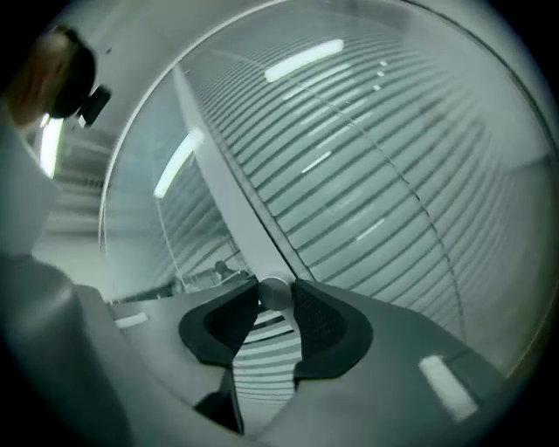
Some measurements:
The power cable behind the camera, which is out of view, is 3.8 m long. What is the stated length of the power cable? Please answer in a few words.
3.8 m

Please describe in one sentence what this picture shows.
A greenish wide-angle view shows two dark gripper jaws near a small pale piece, with a striped surface and bright lights beyond and part of a person at the left.

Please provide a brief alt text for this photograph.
Gripper view with curved, striped surface

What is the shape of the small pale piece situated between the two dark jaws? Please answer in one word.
Round

Depth-wise, which is further back, the small round pale knob @ (273,292) or point (196,110)?
Point (196,110).

